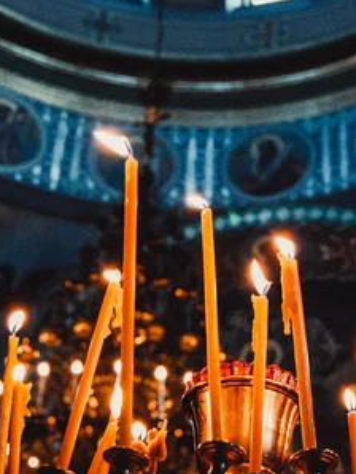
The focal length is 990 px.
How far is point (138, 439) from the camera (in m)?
3.049
